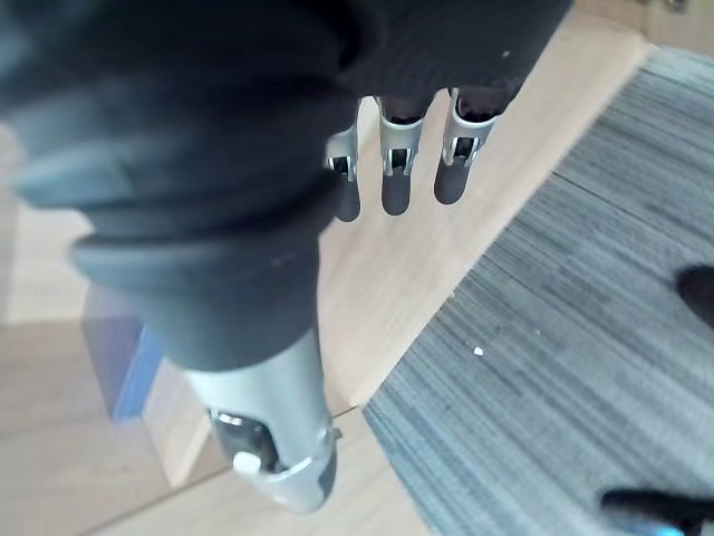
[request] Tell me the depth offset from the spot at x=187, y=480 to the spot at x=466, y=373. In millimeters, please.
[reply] 188
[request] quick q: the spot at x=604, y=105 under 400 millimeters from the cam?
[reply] no
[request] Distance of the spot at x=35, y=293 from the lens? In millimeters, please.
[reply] 532
